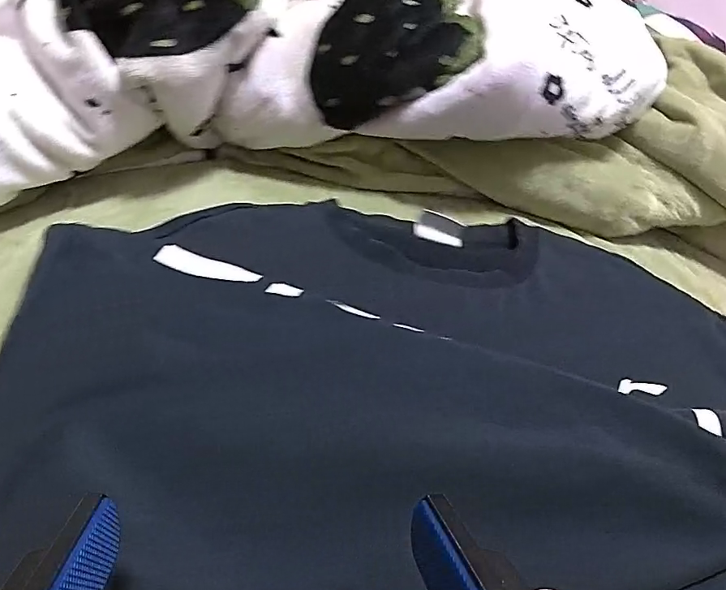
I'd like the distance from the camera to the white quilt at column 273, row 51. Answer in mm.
Around 380 mm
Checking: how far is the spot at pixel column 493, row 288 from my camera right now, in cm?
Around 33.9 cm
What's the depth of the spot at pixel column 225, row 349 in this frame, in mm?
Around 225 mm
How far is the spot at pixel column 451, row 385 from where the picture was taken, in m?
Around 0.227 m
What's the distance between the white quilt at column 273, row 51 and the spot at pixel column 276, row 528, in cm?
Around 36.3 cm
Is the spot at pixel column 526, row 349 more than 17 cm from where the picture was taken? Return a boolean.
True
